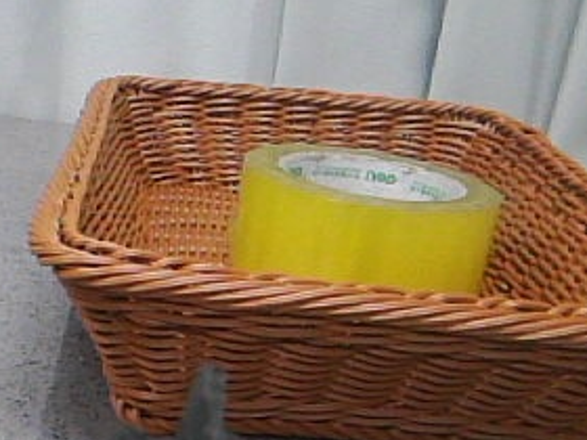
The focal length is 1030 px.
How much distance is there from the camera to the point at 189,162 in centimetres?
60.3

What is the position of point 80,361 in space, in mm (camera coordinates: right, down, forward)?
(-80, 53, 380)

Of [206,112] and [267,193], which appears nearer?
[267,193]

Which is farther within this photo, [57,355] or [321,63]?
[321,63]

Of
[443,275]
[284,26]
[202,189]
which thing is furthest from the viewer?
[284,26]

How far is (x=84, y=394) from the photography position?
0.355m

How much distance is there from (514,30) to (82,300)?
55.1cm

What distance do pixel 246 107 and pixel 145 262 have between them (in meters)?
0.325

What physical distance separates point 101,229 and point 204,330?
10.8 cm

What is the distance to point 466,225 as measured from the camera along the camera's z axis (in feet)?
1.375

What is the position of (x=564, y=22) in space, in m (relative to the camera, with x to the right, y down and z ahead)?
(0.195, -0.143, 0.787)

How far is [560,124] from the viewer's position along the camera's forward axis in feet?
2.662

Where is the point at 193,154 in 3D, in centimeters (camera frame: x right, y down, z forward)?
(-5.8, -3.9, 60.3)

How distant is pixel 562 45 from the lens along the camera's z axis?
2.600ft

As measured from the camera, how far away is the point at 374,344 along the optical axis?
30.5 cm

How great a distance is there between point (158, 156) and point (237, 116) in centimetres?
5.3

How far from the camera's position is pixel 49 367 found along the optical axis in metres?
0.370

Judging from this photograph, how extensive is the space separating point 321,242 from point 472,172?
217 millimetres

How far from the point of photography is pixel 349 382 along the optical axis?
0.321 metres

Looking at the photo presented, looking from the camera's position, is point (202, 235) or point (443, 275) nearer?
point (443, 275)

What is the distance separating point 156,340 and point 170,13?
0.496 metres

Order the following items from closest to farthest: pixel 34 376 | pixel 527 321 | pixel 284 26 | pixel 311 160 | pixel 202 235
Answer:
pixel 527 321, pixel 34 376, pixel 311 160, pixel 202 235, pixel 284 26

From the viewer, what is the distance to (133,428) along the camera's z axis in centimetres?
32.7
